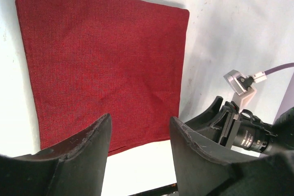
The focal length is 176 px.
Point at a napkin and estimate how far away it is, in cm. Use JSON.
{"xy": [102, 69], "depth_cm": 25.2}
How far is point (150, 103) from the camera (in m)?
0.323
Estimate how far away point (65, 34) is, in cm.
21.6
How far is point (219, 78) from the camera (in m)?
0.431
